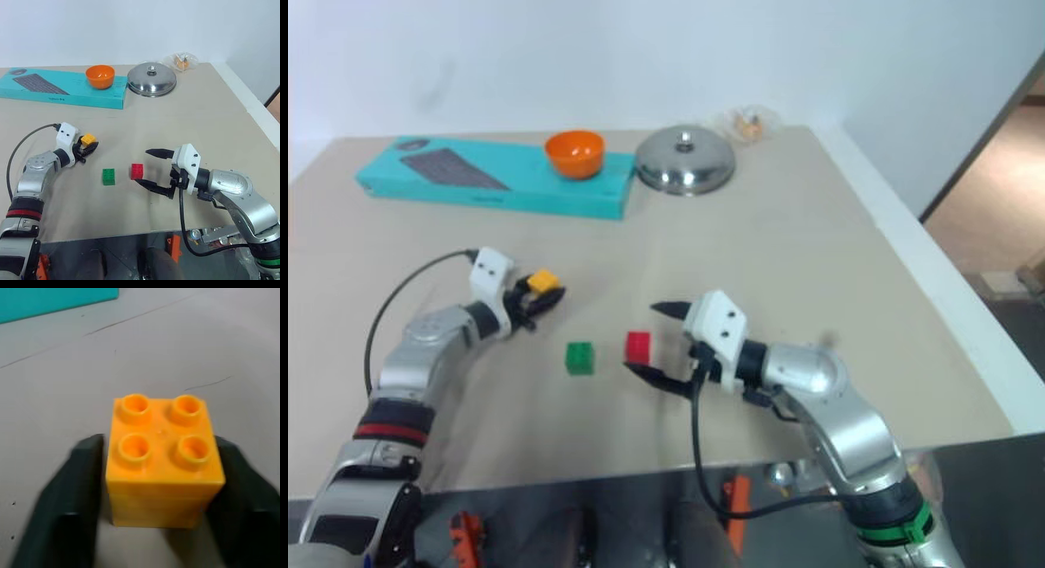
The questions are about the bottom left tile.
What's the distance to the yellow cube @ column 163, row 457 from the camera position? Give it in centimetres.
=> approx. 6.8 cm
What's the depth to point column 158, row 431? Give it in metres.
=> approx. 0.075 m
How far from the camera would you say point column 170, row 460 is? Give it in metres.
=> approx. 0.068 m
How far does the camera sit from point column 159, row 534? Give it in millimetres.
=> approx. 84 mm
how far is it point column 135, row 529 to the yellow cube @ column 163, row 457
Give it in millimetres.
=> approx. 34 mm
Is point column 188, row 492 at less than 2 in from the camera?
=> no
